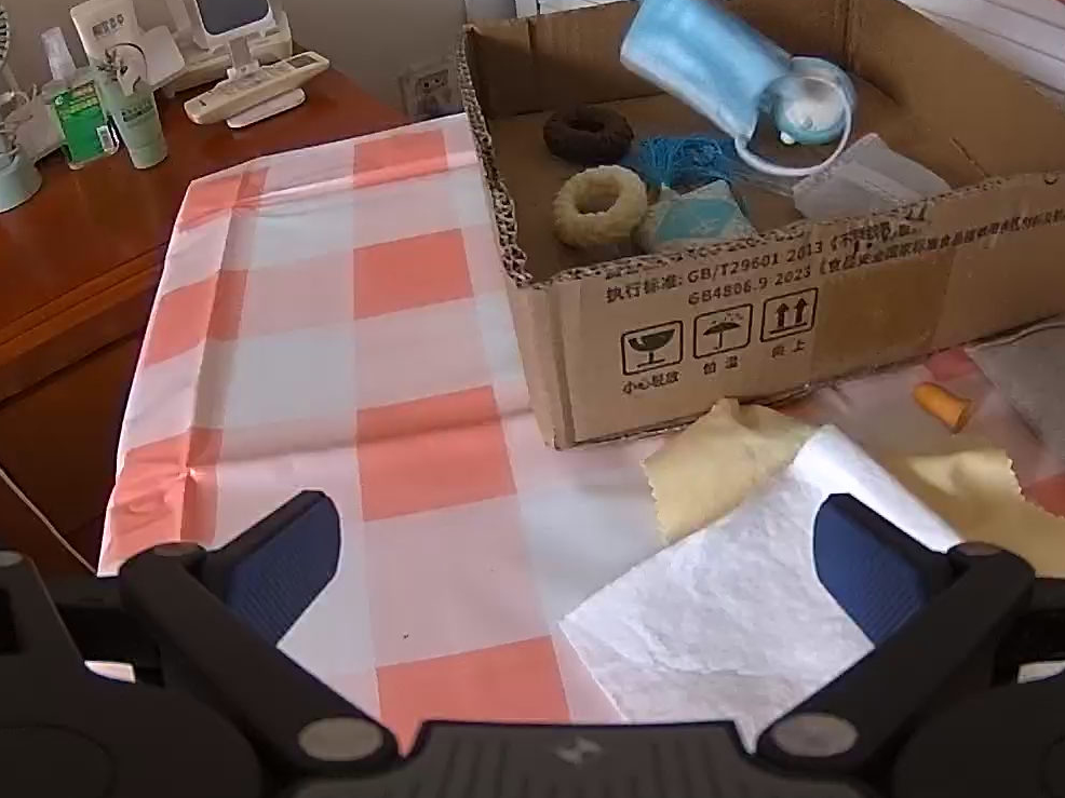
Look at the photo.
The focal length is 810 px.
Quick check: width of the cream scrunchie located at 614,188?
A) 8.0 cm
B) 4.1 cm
B
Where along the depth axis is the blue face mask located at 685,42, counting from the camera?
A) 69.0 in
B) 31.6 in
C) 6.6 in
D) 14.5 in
D
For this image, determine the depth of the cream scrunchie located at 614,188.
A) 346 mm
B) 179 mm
A
